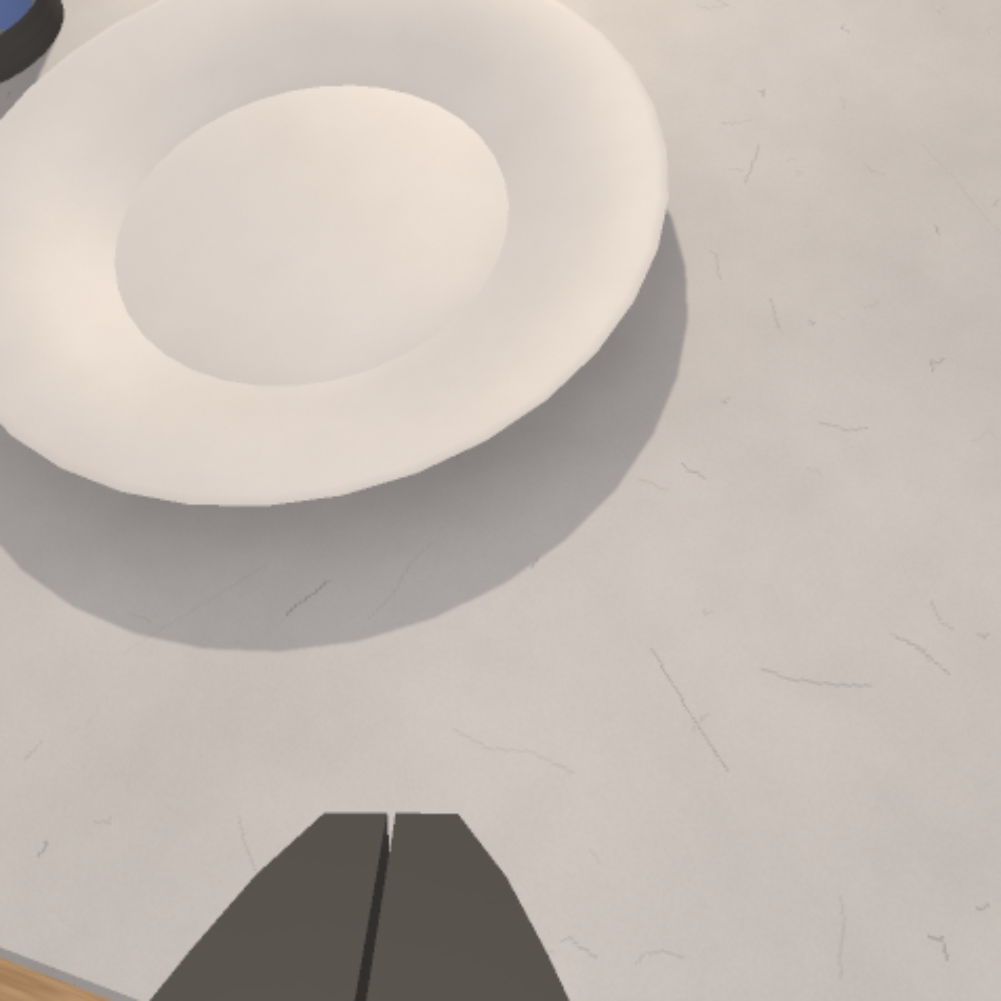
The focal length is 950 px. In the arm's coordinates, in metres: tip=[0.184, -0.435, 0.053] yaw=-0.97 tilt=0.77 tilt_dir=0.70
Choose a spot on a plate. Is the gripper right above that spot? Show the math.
Plate: at (299, 240)
Going straight down, the gripper lands at: (467, 914)
Offset right in the picture: about -0.052 m
Offset up in the picture: about 0.186 m
Picture right, in the arm's axes = (cos(yaw), sin(yaw)) = (cos(-0.97), sin(-0.97)) = (0.565, -0.825)
Picture up, in the arm's axes = (-sin(yaw), cos(yaw)) = (0.825, 0.565)
Move = offset right * picture right + offset up * picture up = -0.052 * (0.565, -0.825) + 0.186 * (0.825, 0.565) = (0.124, 0.148) m
Goal = tip + move = (0.184, -0.435) + (0.124, 0.148) = (0.308, -0.287) m
Distance to move = sqrt(0.124^2 + 0.148^2) = 0.193 m
Lined up (within 0.02 m)? 0.193 >= 0.02, so no
